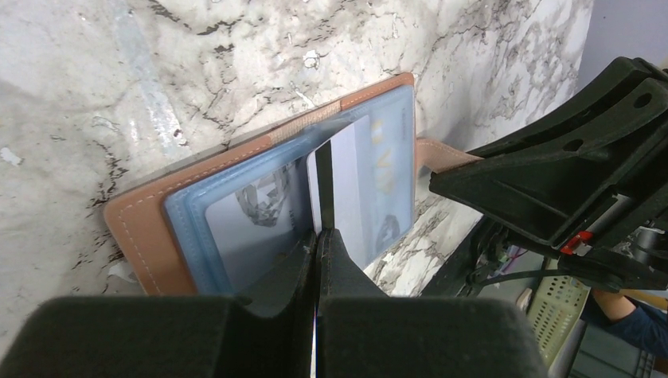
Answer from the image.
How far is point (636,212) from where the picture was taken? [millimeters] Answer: Its depth is about 176 millimeters.
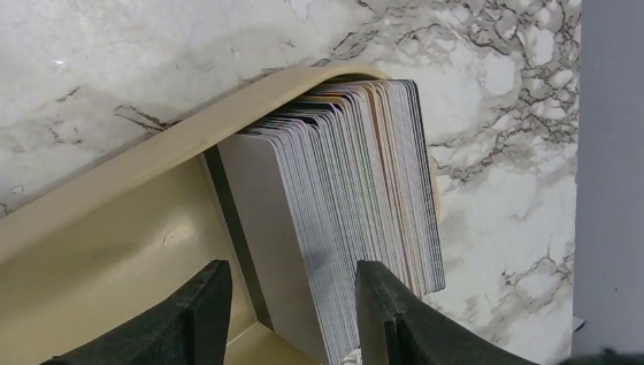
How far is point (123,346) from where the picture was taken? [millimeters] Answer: Its depth is about 82 millimeters.
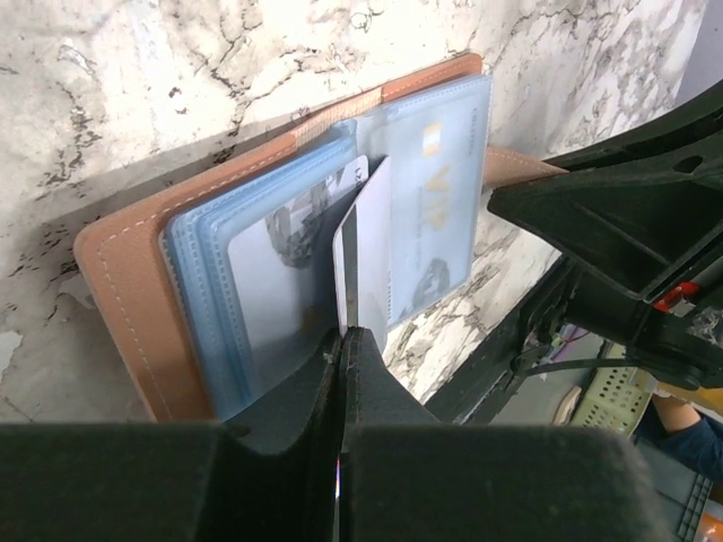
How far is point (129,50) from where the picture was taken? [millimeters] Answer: Its depth is about 95 millimeters.
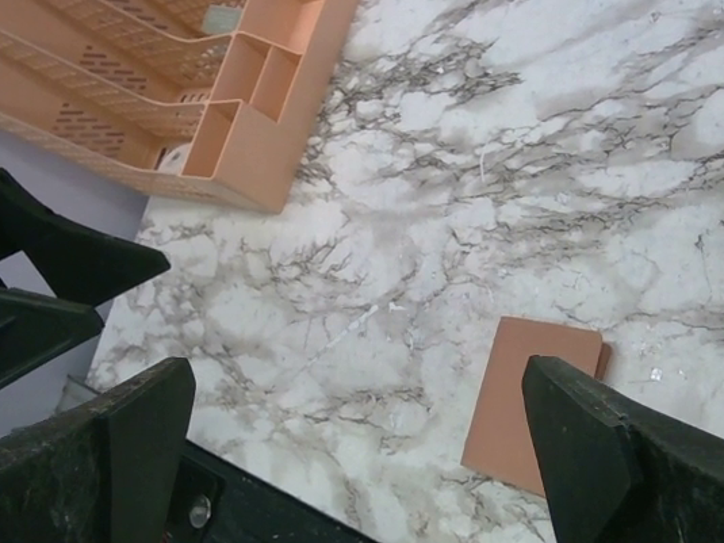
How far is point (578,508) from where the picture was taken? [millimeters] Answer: Its depth is about 108 millimeters.
